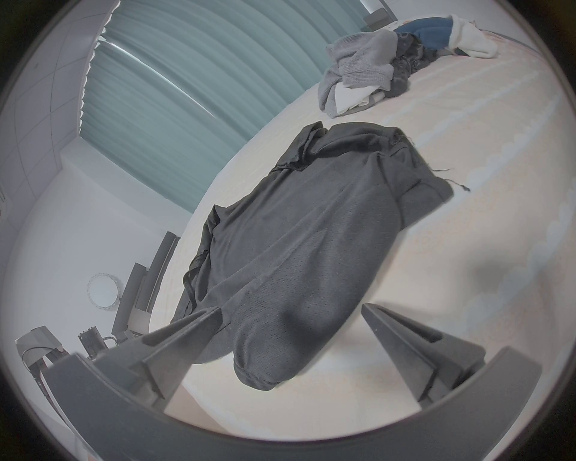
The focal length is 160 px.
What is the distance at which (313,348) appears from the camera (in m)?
0.10

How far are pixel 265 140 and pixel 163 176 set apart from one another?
6.594ft

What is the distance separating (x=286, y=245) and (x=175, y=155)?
2150 mm

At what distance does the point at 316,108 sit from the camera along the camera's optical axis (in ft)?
1.34

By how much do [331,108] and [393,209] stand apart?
0.959 feet

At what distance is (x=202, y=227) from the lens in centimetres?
59.9

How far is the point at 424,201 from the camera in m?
0.10

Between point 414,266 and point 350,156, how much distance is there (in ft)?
0.48

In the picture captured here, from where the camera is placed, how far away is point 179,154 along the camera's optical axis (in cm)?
153.5

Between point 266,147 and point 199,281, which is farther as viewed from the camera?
point 266,147

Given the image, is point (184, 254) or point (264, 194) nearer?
point (264, 194)

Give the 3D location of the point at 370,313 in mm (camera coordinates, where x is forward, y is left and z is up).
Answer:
(77, -48, -48)

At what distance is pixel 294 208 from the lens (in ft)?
0.67

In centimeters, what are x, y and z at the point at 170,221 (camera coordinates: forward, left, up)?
(209.2, 183.8, 15.3)

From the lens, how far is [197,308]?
252 millimetres

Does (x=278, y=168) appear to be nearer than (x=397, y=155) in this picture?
No

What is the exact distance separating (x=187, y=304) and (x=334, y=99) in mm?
552

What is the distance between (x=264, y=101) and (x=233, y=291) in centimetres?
158.0

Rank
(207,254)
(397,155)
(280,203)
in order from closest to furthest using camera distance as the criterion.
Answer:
(397,155), (280,203), (207,254)

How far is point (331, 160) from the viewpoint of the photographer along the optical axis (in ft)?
0.66

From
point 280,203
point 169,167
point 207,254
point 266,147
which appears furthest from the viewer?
point 169,167

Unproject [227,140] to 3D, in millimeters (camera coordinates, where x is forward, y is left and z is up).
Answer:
(1452, 637, 962)

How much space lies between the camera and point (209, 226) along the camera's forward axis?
1.269 ft
